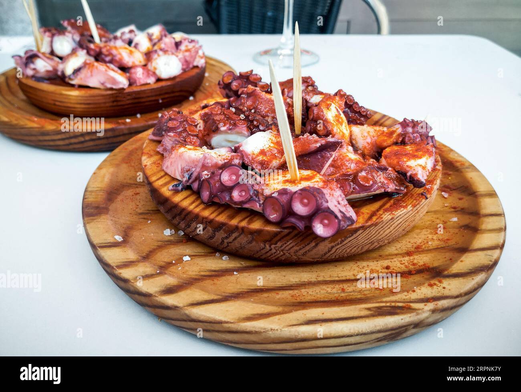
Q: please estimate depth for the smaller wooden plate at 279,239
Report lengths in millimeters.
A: 403 mm
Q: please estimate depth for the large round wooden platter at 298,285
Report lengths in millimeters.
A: 404 mm
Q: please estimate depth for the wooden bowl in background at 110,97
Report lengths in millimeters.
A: 568 mm
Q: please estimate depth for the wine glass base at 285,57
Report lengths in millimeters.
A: 786 mm
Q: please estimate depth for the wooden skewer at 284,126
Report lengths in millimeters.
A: 403 mm
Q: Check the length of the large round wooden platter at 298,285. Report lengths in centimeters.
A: 21.9 cm
